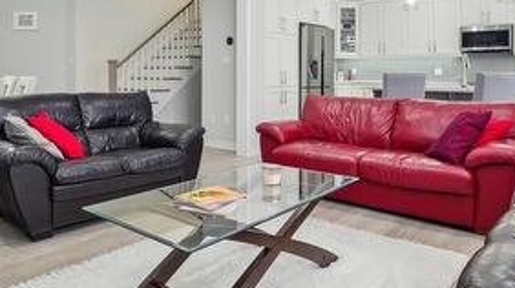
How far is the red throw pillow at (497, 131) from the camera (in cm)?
332.4
